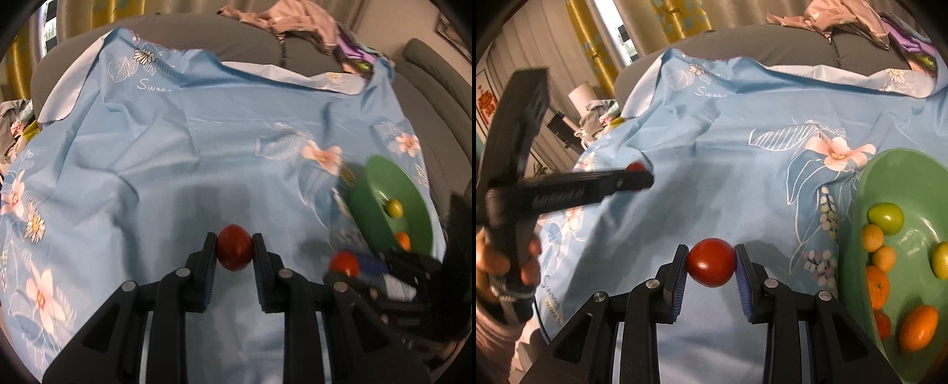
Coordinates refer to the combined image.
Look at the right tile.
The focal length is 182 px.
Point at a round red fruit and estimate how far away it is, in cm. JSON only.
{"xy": [711, 263], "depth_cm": 10.0}
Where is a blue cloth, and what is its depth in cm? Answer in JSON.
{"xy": [741, 141], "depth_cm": 23.9}
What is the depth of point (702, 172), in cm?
26.0
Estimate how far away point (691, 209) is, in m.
0.23
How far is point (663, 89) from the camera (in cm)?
46.1
